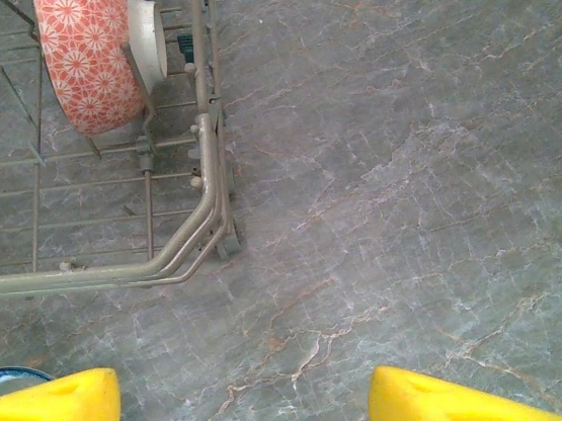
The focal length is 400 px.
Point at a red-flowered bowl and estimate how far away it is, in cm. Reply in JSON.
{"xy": [83, 30], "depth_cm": 21.4}
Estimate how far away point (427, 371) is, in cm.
28.9
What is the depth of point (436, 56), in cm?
34.0
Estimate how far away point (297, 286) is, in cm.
30.8
